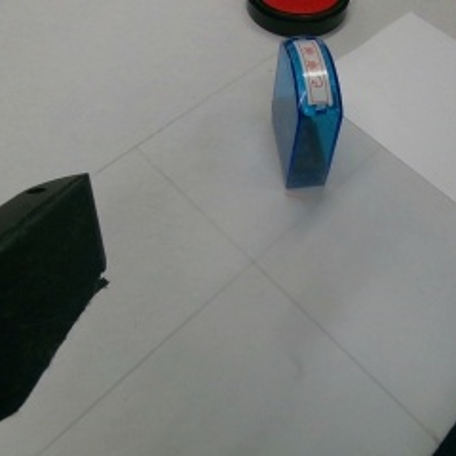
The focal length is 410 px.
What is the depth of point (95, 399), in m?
0.16
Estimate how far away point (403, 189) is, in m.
0.22
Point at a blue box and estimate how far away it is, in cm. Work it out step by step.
Pixel: (306, 99)
Opposite edges: (306, 37), (306, 185)
Size in pixels = 185 − 37 = 148 px
Actual size ≈ 6.8 cm
Depth = focal length × actual size / size in pixels = 410 × 6.8 / 148 = 18.8 cm
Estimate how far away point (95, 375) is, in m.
0.17
